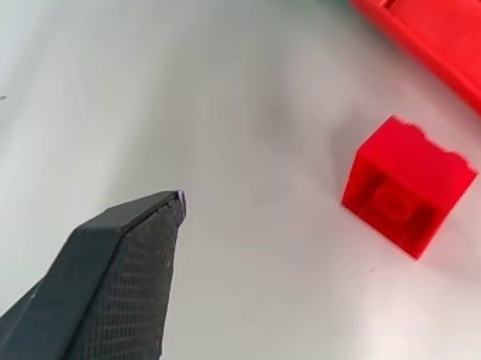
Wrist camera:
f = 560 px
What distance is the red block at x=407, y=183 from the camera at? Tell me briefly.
The range from the camera to the red block at x=407, y=183 is 156 millimetres.

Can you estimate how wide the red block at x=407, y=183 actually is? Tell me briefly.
Width-wise, the red block at x=407, y=183 comes in at 31 millimetres.

